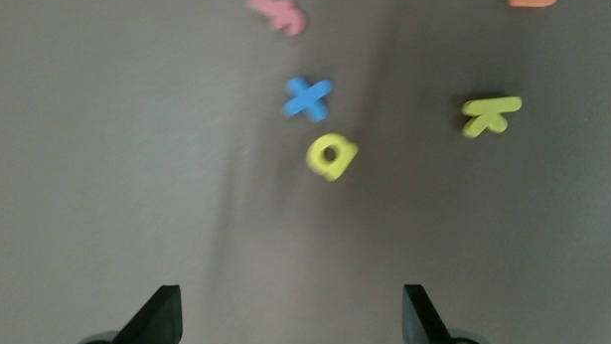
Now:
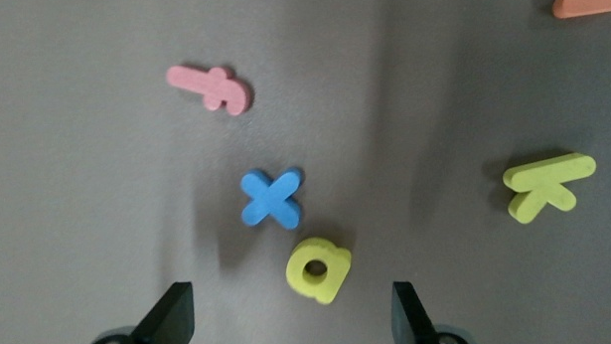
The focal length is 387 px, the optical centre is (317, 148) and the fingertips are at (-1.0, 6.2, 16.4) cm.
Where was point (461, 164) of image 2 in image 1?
[437, 94]
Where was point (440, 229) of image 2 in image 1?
[418, 137]
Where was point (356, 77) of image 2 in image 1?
[374, 23]
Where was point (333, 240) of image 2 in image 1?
[345, 135]
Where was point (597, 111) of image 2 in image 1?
[528, 70]
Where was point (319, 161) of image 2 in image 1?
[345, 76]
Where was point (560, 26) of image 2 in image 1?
[511, 11]
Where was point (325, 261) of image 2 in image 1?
[337, 149]
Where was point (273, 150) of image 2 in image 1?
[315, 63]
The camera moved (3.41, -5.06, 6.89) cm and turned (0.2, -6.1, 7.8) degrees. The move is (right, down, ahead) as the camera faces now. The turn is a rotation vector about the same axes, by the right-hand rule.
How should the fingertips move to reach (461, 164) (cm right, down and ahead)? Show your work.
Same point in image 1: (437, 94)
Lens distortion: small
With the camera's turn undone = (437, 94) rotated by (-0.2, 6.1, -7.8) degrees = (475, 74)
Parallax in y = 74 − 164 = -90 px
Pixels from centre = 74 − 148 = -74 px
Depth = (focal length × move down − pixels from centre × move ahead) ÷ parallax = (387 × (-5.06) − (-74) × 6.89) ÷ (-90) = (-1958.22 − (-509.86)) ÷ (-90) = -1448.36 ÷ (-90) = 16.1 cm
Right of the camera = (x − centre x) × depth ÷ focal length = (461 − 317) × 16.1 ÷ 387 = 6.0 cm
Down from the camera = (y − centre y) × depth ÷ focal length = (164 − 148) × 16.1 ÷ 387 = 0.7 cm
From the fingertips = (right, down, depth) − fingertips = (6.0, 0.7, 16.1) − (-1.0, 6.2, 16.4) = (7.0, -5.5, -0.3) cm
If I closed now, would that point be between the fingertips? no
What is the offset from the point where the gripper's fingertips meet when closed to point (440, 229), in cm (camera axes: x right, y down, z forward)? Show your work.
Same point in image 1: (418, 137)
Lens distortion: small
With the camera's turn undone = (418, 137) rotated by (-0.2, 6.1, -7.8) degrees = (461, 121)
Parallax in y = 121 − 229 = -108 px
Pixels from centre = 121 − 148 = -27 px
Depth = (focal length × move down − pixels from centre × move ahead) ÷ parallax = (387 × (-5.06) − (-27) × 6.89) ÷ (-108) = (-1958.22 − (-186.03)) ÷ (-108) = -1772.19 ÷ (-108) = 16.4 cm
Right of the camera = (x − centre x) × depth ÷ focal length = (440 − 317) × 16.4 ÷ 387 = 5.2 cm
Down from the camera = (y − centre y) × depth ÷ focal length = (229 − 148) × 16.4 ÷ 387 = 3.4 cm
From the fingertips = (right, down, depth) − fingertips = (5.2, 3.4, 16.4) − (-1.0, 6.2, 16.4) = (6.2, -2.8, 0.0) cm
If I closed now, would that point be between the fingertips? no
